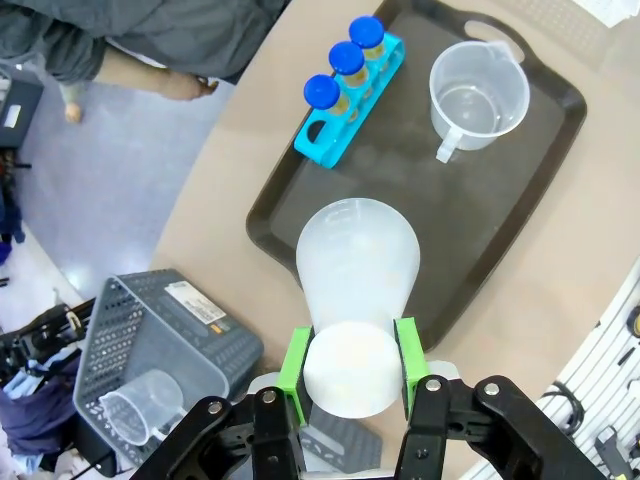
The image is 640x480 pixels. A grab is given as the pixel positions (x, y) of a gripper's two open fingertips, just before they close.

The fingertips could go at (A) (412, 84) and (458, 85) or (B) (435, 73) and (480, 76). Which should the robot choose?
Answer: A

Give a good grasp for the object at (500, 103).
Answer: [[493, 108], [539, 109]]

